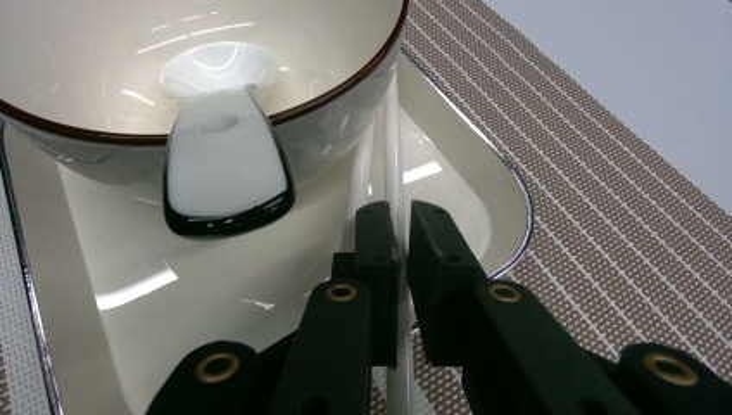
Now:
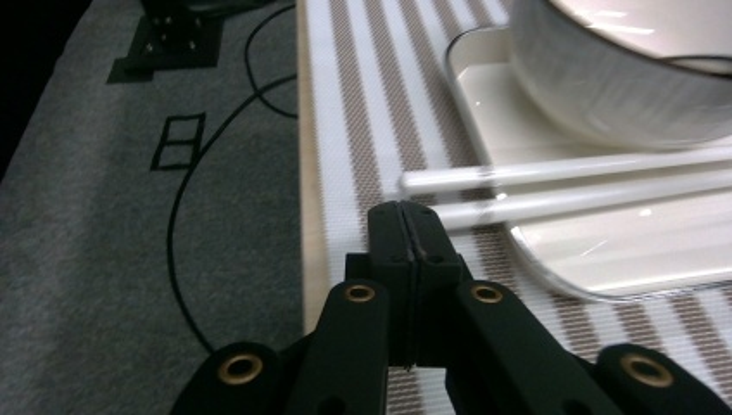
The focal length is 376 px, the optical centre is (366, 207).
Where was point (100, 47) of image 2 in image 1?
out of view
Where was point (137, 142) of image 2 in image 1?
out of view
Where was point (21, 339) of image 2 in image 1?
out of view
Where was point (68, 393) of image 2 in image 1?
out of view
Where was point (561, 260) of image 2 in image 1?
hidden
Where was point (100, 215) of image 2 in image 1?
out of view
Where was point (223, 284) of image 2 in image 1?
hidden
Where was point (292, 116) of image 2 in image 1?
hidden
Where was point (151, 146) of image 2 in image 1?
out of view
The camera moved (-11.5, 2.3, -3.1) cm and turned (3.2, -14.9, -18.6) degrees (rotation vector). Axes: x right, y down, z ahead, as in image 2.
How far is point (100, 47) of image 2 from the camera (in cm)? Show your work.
In image 1: out of view, so can't triangulate
Depth by eye ≈ 130.3 cm
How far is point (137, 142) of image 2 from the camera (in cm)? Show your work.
In image 1: out of view, so can't triangulate
Depth by eye ≈ 107.5 cm
